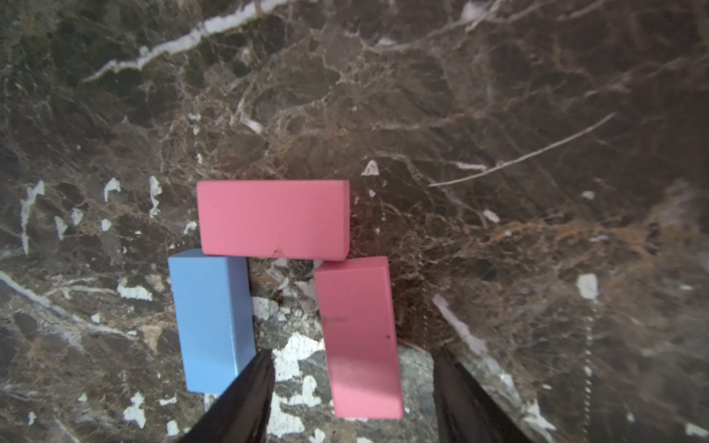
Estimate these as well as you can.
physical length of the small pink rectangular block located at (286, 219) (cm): 6.1
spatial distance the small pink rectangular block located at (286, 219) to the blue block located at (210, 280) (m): 0.043
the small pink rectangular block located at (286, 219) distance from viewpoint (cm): 9.6
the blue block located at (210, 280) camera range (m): 0.104
